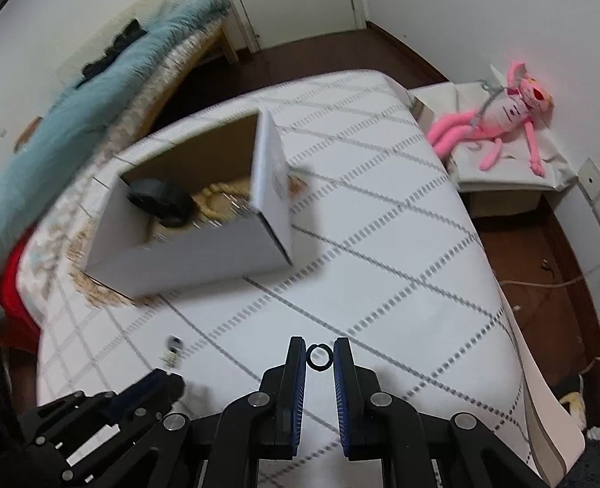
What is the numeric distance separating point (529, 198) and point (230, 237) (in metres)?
0.71

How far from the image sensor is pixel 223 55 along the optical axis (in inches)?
71.31

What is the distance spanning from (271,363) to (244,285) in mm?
66

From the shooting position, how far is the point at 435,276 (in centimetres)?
17.7

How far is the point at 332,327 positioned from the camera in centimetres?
17.9

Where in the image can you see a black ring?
[320, 356]

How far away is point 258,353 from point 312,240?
9.7 centimetres

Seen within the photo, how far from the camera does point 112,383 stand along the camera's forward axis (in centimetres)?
19.9

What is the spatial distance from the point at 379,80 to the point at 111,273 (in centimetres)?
39.4

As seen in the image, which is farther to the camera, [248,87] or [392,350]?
[248,87]

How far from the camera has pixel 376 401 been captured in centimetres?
6.9

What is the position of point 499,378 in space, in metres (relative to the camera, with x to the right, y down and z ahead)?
(0.128, 0.084, 0.127)

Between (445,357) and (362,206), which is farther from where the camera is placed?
(362,206)

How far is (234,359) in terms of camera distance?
0.18 m

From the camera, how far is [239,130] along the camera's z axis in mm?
233

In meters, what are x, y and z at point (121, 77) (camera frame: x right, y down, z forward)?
(-0.519, -0.496, 0.565)

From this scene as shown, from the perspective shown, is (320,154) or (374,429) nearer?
(374,429)

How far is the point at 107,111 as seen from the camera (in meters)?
0.52
